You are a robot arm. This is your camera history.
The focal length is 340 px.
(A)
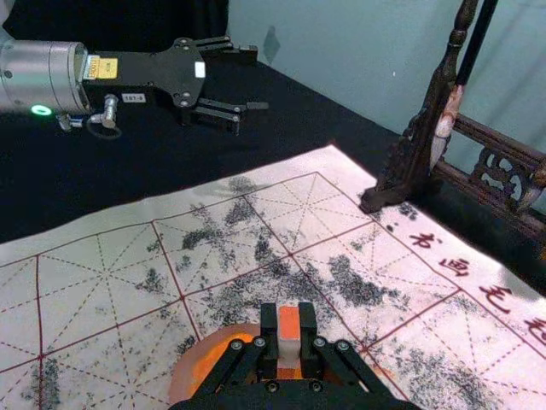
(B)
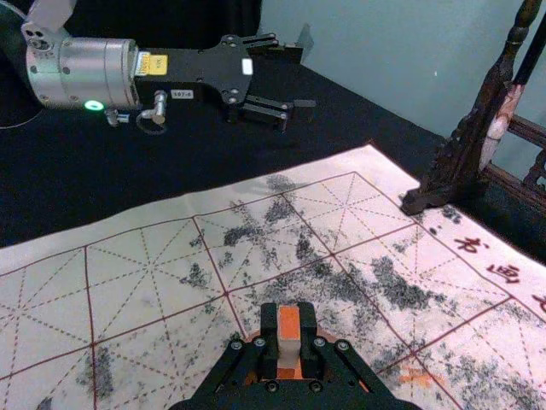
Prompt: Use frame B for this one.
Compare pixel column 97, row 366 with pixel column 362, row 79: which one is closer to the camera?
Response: Pixel column 97, row 366

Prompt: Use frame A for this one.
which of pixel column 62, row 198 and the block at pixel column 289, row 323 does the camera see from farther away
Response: Pixel column 62, row 198

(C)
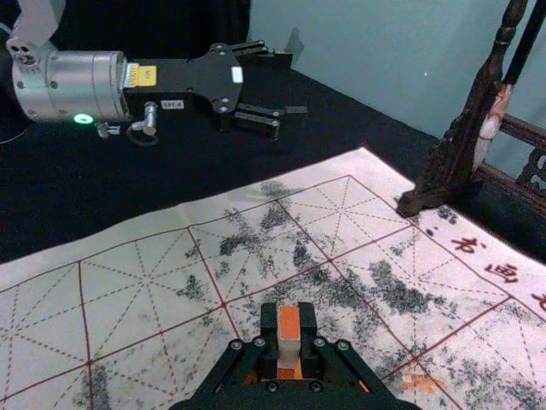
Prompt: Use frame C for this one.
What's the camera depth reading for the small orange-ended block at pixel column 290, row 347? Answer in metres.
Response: 0.148 metres

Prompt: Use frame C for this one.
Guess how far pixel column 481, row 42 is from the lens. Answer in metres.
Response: 0.371 metres

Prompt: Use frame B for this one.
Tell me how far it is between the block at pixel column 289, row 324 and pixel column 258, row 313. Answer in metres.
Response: 0.114 metres

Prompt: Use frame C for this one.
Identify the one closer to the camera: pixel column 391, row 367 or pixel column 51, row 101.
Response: Pixel column 391, row 367

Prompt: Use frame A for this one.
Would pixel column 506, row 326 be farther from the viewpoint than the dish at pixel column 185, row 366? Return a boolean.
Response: True

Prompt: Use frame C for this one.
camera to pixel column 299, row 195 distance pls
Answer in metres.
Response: 0.367 metres

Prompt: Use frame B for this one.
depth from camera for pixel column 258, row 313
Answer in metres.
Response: 0.250 metres

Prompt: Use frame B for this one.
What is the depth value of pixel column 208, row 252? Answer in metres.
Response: 0.296 metres

